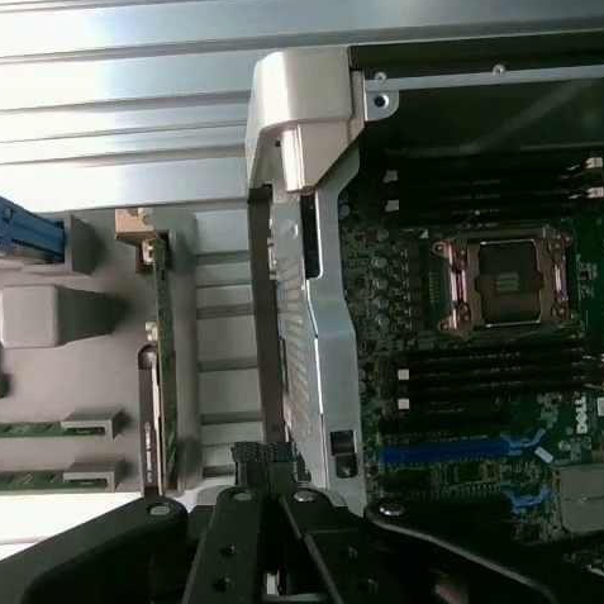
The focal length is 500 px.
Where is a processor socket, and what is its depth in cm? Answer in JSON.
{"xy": [505, 274], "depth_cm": 35.3}
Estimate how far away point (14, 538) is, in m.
0.371
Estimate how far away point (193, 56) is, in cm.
37.2
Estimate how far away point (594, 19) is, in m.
0.363
